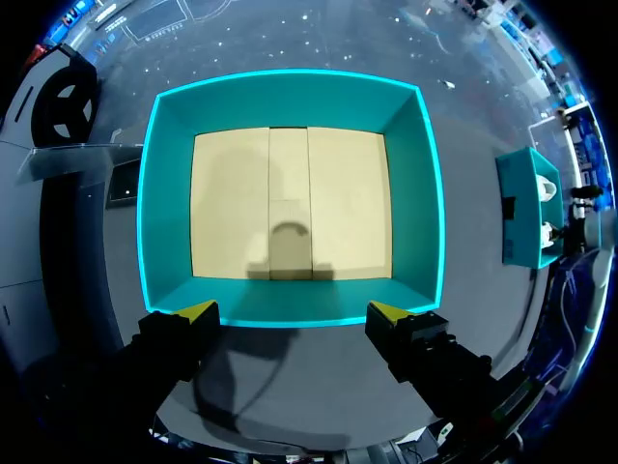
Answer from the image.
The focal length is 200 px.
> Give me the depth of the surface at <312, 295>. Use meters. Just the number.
0.267
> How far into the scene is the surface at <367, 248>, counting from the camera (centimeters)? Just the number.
33.5
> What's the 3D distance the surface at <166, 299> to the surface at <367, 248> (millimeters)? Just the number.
322
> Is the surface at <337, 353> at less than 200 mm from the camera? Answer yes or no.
no
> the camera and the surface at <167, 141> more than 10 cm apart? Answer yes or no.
yes
